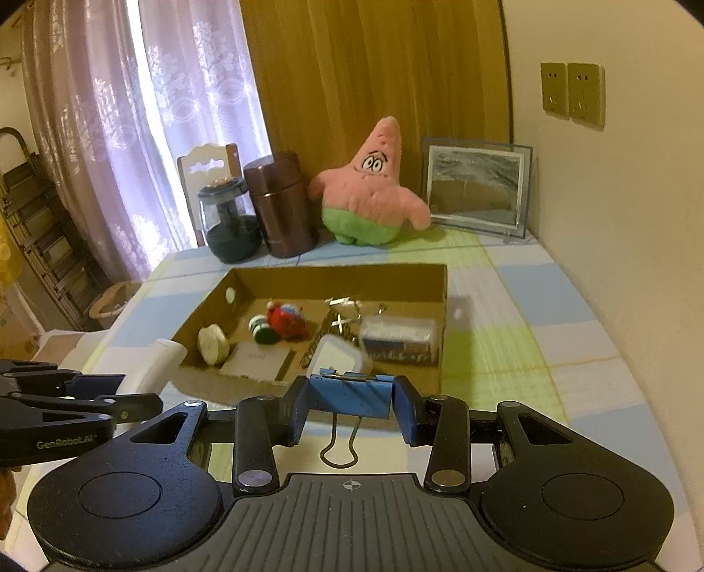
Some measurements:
> Where in the image can you see a blue binder clip? Not visible? Then just say "skip".
(352, 396)
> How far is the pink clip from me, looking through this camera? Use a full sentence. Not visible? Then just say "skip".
skip
